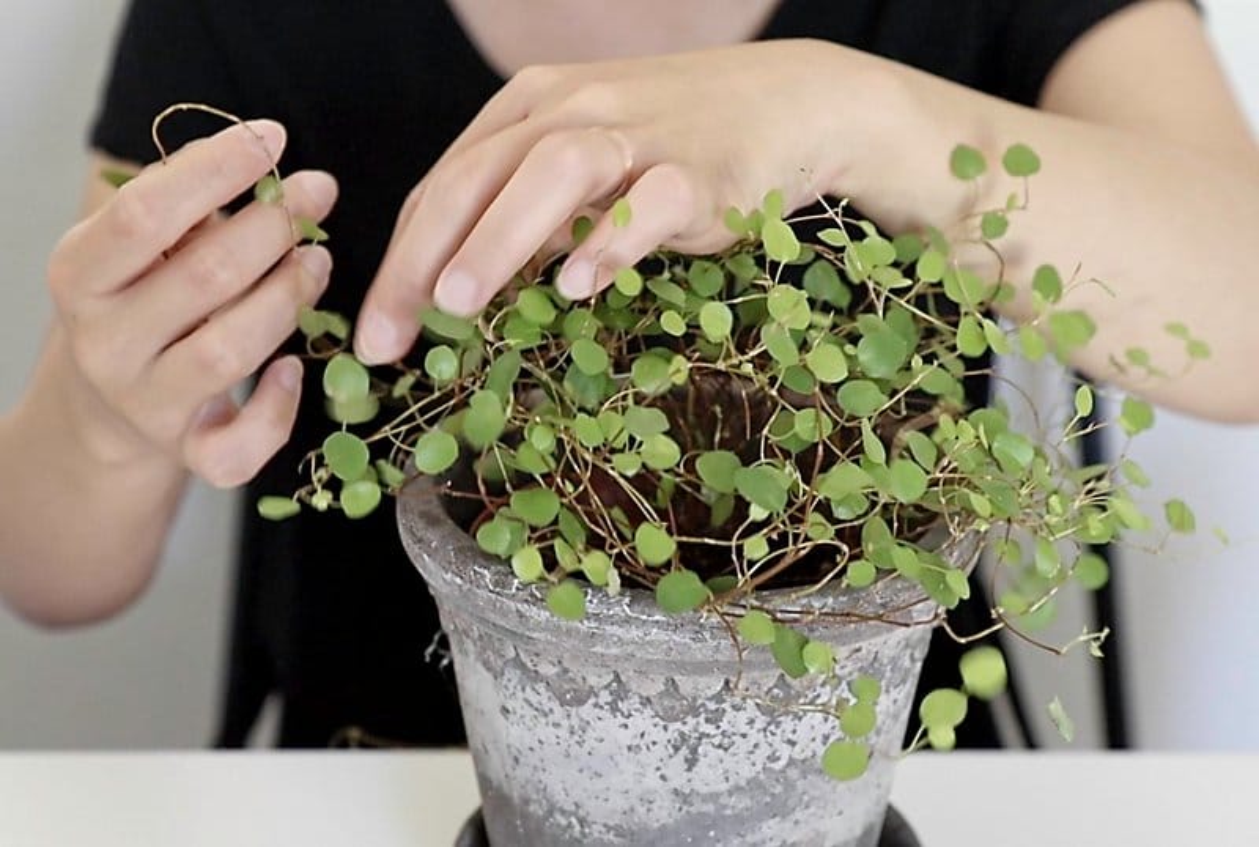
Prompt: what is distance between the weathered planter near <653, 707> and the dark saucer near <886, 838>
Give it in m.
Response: 0.143

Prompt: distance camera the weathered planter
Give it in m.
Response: 0.595

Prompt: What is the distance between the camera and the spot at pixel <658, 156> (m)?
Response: 0.656

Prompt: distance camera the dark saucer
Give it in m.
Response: 0.699

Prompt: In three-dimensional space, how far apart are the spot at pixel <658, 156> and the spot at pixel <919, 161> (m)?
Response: 0.126

